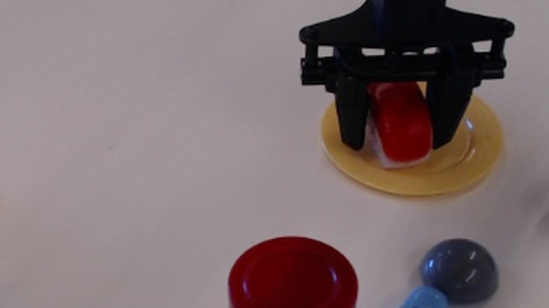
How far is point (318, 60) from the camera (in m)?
0.483
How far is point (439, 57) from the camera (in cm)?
48.2
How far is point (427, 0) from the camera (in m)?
0.440
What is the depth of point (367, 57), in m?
0.484
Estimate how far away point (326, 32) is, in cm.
46.9
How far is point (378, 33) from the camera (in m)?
0.463
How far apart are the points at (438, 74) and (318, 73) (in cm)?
6.1
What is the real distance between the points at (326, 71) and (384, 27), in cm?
4.0
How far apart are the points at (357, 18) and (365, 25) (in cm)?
0.7
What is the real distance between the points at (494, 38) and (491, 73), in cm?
2.4
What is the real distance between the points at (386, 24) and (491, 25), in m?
0.057
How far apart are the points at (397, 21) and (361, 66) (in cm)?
3.6
